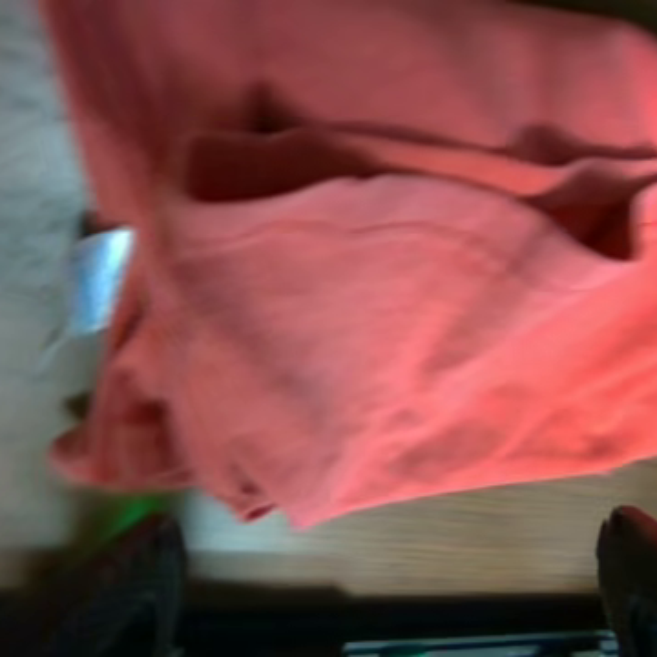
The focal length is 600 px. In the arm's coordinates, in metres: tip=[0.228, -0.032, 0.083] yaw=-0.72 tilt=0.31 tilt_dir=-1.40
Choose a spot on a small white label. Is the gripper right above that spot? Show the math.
Small white label: at (97, 283)
Going straight down, the gripper lands at: (324, 315)
Gap right in the image ≈ -0.058 m
Gap up in the image ≈ -0.005 m (measured in the arm's xy plane; from this camera angle, the point appears above the landing spot)
Image right, in the arm's axes = (cos(yaw), sin(yaw)) = (cos(-0.72), sin(-0.72)) = (0.752, -0.659)
Image up, in the arm's axes = (-sin(yaw), cos(yaw)) = (0.659, 0.752)
Move = gap right * image right + gap up * image up = -0.058 * (0.752, -0.659) + (-0.005) * (0.659, 0.752) = (-0.047, 0.034) m
Target = tip + move = (0.228, -0.032) + (-0.047, 0.034) = (0.181, 0.002) m
Length of the move = sqrt((-0.047)^2 + 0.034^2) = 0.058 m
Lined up (within 0.02 m)? 0.058 >= 0.02, so no
